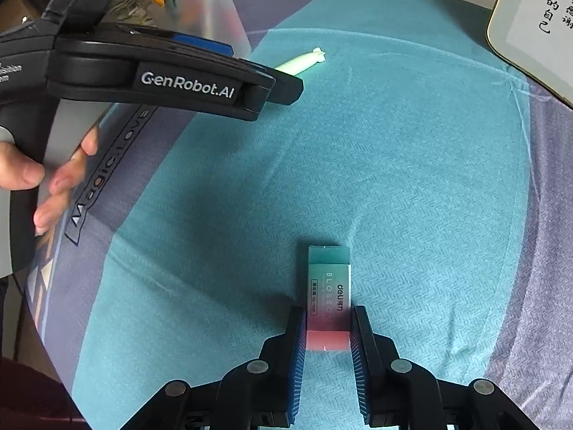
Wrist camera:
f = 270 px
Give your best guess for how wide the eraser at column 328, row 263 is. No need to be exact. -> 2 centimetres
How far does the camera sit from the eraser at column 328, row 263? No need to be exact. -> 13 centimetres
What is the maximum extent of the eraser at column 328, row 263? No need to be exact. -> 5 centimetres
